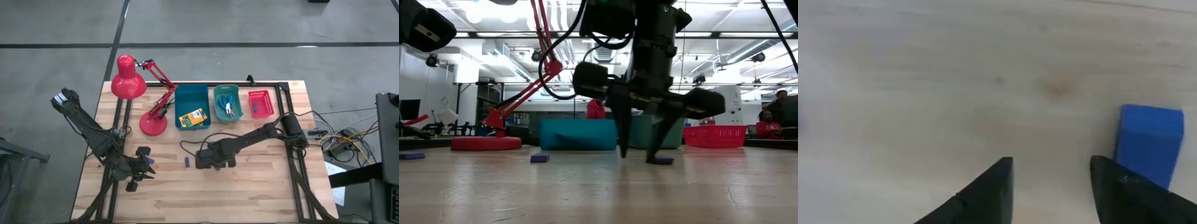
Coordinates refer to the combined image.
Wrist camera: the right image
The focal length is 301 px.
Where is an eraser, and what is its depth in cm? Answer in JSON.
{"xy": [1149, 144], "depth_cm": 9.5}
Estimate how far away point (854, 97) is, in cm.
11.6
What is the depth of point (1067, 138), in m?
0.11
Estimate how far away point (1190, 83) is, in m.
0.09
